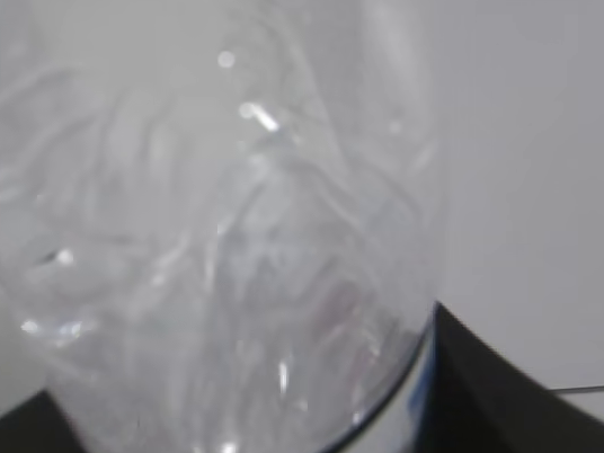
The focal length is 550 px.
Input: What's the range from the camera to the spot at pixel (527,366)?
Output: About 34.4 centimetres.
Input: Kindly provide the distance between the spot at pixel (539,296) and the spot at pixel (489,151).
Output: 9.4 centimetres
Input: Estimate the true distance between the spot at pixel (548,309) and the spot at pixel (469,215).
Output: It comes to 7.1 centimetres.
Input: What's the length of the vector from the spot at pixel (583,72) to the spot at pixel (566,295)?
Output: About 13.4 centimetres.
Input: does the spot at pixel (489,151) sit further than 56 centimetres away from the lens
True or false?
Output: false
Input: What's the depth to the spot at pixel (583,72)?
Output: Estimated at 33.4 centimetres.
